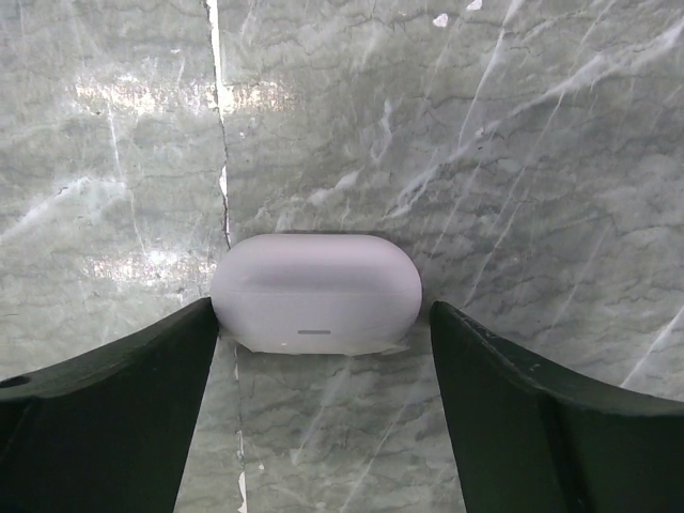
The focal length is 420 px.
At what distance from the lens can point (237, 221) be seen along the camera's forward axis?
0.14 m

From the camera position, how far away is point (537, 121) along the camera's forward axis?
0.439ft

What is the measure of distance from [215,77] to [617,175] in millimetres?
135

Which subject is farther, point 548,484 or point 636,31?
point 636,31

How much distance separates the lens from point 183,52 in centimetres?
12.9

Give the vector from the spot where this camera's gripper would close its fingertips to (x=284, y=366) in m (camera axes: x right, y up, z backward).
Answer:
(-0.015, -0.023, -0.011)

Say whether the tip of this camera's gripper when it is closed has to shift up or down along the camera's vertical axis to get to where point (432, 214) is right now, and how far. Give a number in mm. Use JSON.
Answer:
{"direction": "up", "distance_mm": 33}

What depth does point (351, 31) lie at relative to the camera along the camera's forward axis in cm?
12.7

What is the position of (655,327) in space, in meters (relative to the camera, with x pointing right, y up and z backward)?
(0.117, -0.025, -0.154)

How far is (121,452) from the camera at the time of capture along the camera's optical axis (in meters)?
0.09

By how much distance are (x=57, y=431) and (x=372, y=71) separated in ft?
0.40

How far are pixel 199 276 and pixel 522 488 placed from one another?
0.12 metres

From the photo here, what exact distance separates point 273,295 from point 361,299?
0.03m

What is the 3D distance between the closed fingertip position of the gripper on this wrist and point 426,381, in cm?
5.0

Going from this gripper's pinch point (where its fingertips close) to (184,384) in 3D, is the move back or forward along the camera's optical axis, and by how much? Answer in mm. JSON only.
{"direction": "back", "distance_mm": 31}

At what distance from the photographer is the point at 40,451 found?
6.2 cm

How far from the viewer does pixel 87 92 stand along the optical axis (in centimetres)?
13.2

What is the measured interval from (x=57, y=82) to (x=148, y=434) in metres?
0.11

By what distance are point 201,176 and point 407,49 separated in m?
0.08

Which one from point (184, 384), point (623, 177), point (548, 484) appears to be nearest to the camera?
point (548, 484)

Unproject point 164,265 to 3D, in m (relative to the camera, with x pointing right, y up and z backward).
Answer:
(-0.063, -0.002, -0.149)

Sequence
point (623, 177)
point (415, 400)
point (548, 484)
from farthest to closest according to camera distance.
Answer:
point (415, 400) → point (623, 177) → point (548, 484)

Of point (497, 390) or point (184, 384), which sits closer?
point (497, 390)

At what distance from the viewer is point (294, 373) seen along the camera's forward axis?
161 mm

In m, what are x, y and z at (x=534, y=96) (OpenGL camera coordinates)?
(0.062, 0.052, -0.132)

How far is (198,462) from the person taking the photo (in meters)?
0.17

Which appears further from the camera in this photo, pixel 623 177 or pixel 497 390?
pixel 623 177
